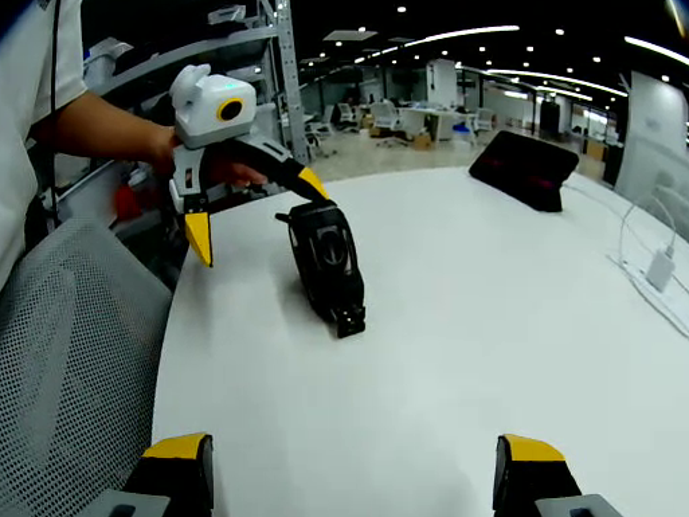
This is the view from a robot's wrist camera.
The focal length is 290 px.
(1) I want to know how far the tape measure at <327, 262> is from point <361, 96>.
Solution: 608.2 centimeters.
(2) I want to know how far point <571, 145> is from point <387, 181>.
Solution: 587.2 centimeters.
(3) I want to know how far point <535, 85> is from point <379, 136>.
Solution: 356.5 centimeters.
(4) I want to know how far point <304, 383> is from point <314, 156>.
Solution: 422.0 centimeters.
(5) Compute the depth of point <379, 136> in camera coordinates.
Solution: 468.0 centimeters.
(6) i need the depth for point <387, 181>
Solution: 54.1 centimeters.
